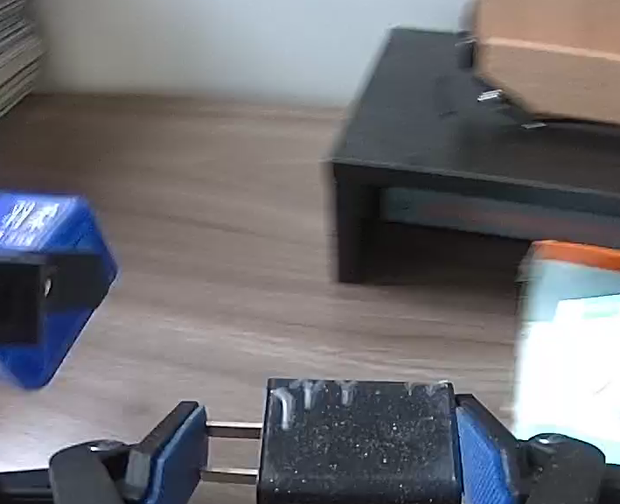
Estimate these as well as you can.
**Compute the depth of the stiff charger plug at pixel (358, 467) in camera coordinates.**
11.7 cm

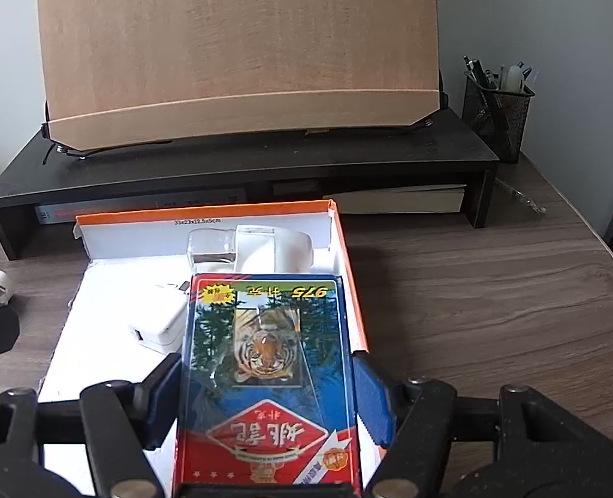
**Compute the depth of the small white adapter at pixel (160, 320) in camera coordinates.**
29.0 cm

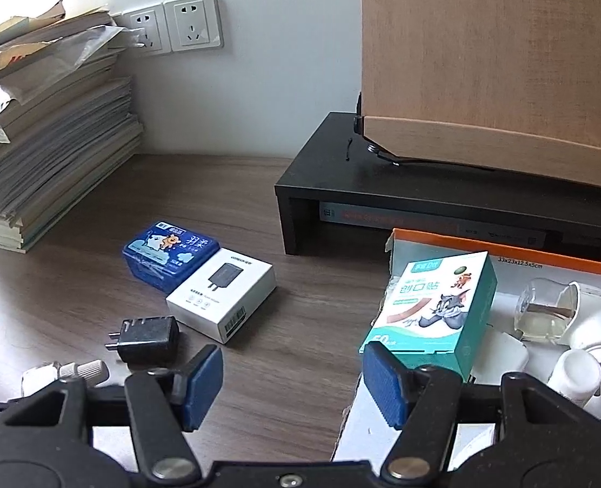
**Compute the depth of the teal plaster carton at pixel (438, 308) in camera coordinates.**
24.7 cm

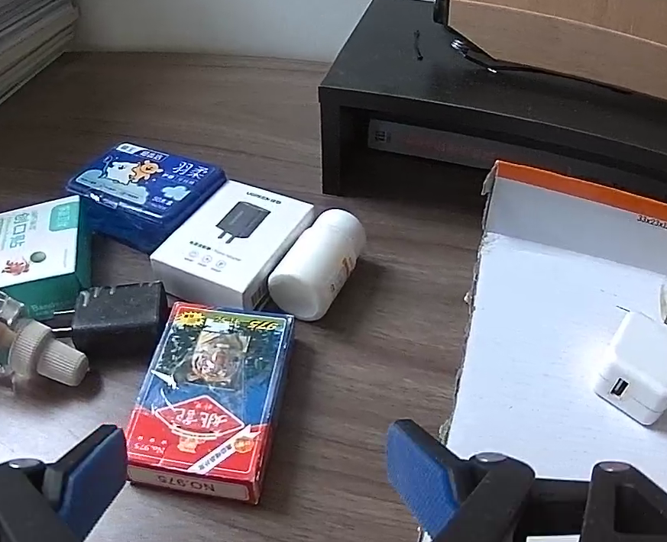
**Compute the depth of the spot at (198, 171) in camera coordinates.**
32.3 cm

